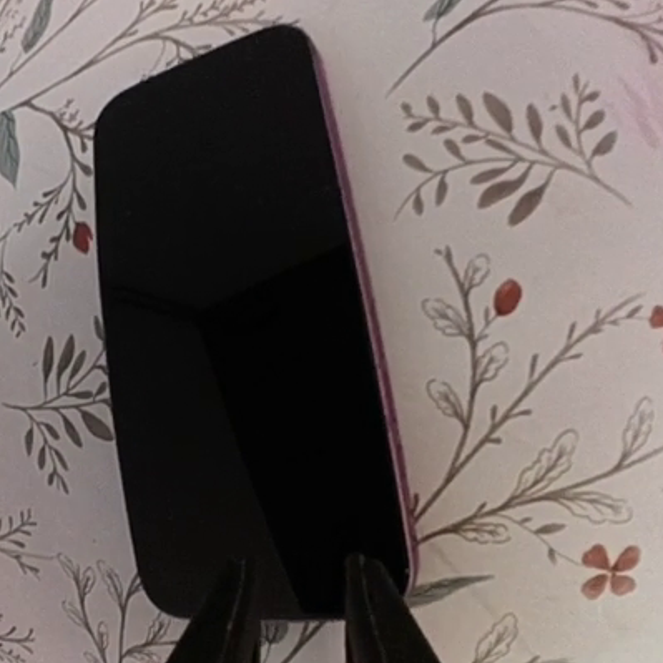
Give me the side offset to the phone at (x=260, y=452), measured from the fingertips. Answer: 0.4 inches left
